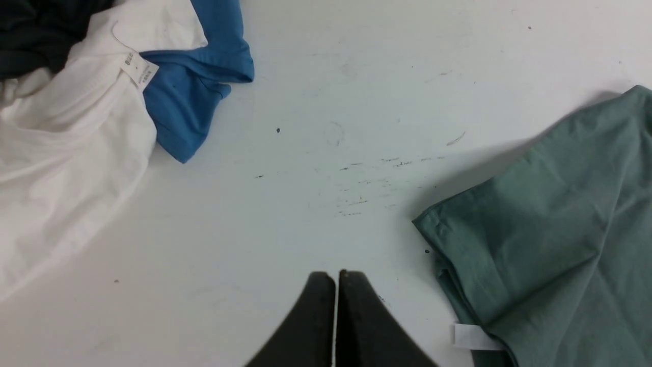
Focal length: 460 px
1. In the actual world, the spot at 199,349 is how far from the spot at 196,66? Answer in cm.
24.0
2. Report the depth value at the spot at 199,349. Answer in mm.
378
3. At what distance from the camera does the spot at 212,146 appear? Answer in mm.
411
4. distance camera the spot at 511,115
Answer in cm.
47.7
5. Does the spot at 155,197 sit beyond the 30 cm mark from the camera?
Yes
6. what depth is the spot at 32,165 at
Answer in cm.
33.3
